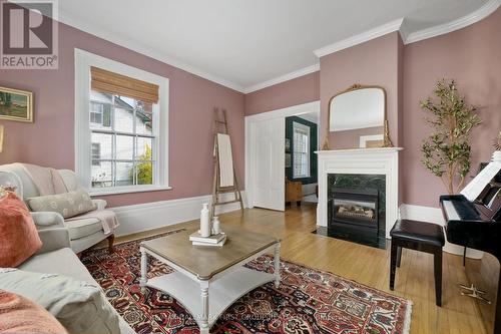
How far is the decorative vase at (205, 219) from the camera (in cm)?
174.3
